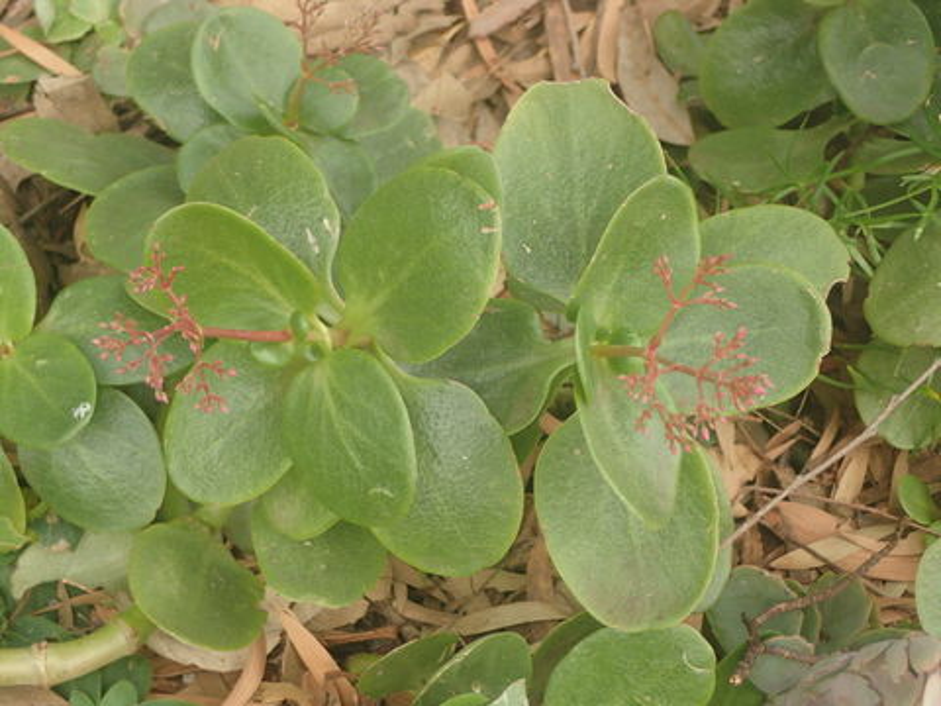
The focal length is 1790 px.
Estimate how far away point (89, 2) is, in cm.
75.6
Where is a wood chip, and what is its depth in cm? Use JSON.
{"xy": [506, 616], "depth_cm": 72.5}
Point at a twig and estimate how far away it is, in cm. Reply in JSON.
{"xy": [798, 605], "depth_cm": 69.5}
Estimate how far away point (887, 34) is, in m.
0.73
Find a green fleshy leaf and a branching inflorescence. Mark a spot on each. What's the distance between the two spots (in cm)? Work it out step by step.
Green fleshy leaf: at (567, 179), depth ≈ 62.4 cm
Branching inflorescence: at (706, 375), depth ≈ 57.2 cm
Difference in the image plane ≈ 7.9 cm
Depth difference = 62.4 - 57.2 = 5.2 cm
Distance = sqrt(difference in the image plane^2 + depth difference^2) = sqrt(7.9^2 + 5.2^2) = 9.5 cm
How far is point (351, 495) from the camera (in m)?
0.59
